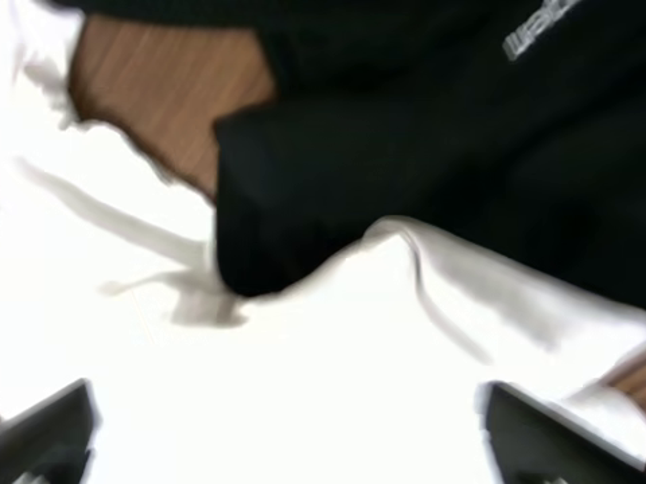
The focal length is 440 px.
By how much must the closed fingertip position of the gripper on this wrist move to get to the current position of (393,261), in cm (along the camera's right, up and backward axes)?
(3.7, 2.6, -10.6)

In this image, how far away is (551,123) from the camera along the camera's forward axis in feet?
0.603

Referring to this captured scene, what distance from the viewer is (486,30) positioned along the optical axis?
0.183 m

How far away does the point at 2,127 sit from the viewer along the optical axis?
304 mm

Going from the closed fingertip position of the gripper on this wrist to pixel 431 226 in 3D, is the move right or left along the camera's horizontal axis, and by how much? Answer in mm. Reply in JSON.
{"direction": "right", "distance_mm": 56}

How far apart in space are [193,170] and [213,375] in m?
0.128

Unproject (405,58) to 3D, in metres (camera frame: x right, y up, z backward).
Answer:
(0.037, 0.083, -0.199)

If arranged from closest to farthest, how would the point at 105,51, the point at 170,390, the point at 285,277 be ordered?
the point at 285,277 < the point at 105,51 < the point at 170,390

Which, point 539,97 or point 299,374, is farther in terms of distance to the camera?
point 299,374

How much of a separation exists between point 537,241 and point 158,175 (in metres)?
0.214

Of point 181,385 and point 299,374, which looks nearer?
point 299,374

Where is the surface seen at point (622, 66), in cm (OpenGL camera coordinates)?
(11.4, 6.7, -17.2)

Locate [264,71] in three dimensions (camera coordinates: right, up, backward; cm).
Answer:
(-3.1, 9.1, -23.0)

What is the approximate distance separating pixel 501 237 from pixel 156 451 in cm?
27.4

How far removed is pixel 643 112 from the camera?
0.173 meters

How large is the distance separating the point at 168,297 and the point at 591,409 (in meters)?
0.235

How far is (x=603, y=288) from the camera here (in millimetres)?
189

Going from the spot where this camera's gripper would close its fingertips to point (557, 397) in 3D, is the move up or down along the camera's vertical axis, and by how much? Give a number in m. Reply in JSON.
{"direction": "down", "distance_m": 0.035}

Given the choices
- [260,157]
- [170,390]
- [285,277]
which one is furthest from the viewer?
[170,390]

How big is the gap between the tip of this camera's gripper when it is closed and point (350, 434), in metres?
0.175

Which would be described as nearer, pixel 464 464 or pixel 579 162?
pixel 579 162

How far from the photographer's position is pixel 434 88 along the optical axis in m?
0.196

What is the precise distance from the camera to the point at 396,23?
0.648ft

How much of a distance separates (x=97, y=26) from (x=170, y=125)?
0.264 ft

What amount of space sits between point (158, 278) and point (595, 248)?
242 millimetres

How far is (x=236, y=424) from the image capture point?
275 millimetres

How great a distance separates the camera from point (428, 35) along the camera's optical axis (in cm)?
19.4
